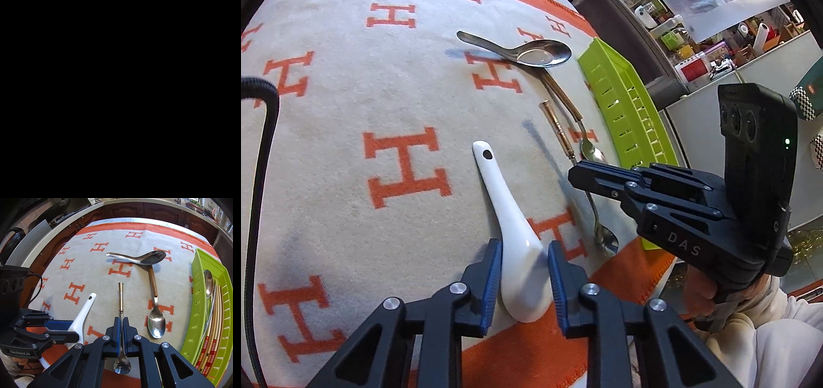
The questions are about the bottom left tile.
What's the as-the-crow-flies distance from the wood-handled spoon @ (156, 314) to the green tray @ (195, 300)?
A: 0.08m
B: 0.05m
A
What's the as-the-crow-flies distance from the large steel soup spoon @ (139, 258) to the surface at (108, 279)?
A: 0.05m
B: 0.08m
B
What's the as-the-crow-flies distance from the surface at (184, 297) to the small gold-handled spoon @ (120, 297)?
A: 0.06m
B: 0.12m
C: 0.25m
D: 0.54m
B
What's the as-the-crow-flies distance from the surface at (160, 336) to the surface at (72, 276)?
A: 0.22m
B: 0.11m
A
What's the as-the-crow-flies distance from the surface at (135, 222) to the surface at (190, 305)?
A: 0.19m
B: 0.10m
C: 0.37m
C
